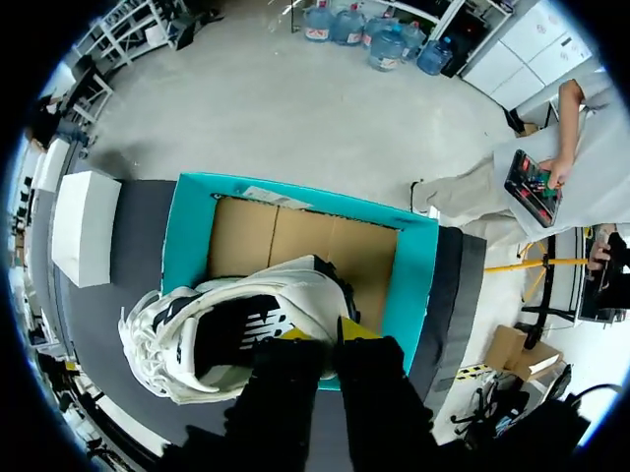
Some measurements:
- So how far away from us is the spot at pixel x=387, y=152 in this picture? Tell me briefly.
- 1.272 meters, roughly.
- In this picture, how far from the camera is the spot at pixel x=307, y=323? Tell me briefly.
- It's roughly 0.098 meters from the lens.
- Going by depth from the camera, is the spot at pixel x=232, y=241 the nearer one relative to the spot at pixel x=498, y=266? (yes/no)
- Yes.
